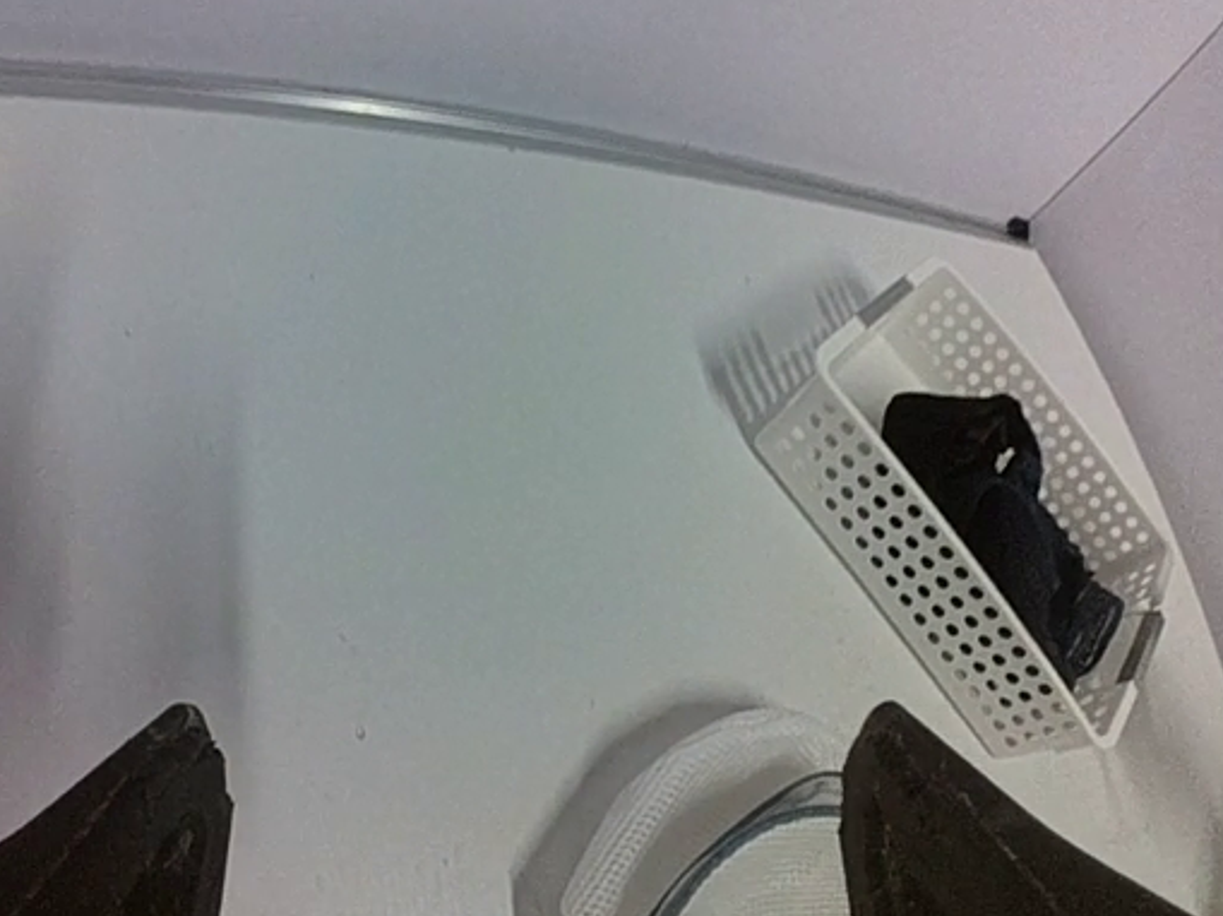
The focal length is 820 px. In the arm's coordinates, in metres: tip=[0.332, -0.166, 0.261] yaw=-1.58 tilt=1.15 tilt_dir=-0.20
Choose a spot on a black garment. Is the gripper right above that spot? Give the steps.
Black garment: pixel (974, 453)
Where the gripper would land: (302, 838)
Error right in the picture ≈ 0.338 m
Error up in the picture ≈ 0.199 m
Picture right, in the arm's axes = (cos(yaw), sin(yaw)) = (cos(-1.58), sin(-1.58)) = (-0.009, -1.000)
Picture up, in the arm's axes = (-sin(yaw), cos(yaw)) = (1.000, -0.009)
Move = error right · picture right + error up · picture up = 0.338 · (-0.009, -1.000) + 0.199 · (1.000, -0.009) = (0.196, -0.340) m
Target = tip + move = (0.332, -0.166) + (0.196, -0.340) = (0.528, -0.506) m
Distance to move = √(0.196² + (-0.340)²) = 0.392 m
Lined up (within 0.02 m)? 0.392 ≥ 0.02, so no
